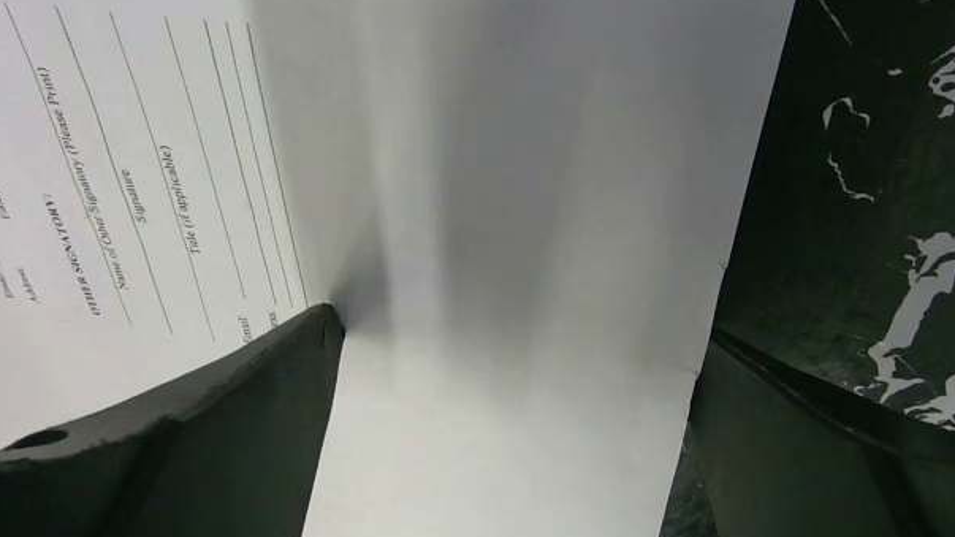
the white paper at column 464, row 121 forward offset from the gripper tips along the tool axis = 1.9cm
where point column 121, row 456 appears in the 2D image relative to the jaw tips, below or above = below
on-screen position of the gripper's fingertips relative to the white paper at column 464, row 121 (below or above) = below
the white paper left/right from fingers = 0.7cm to the left
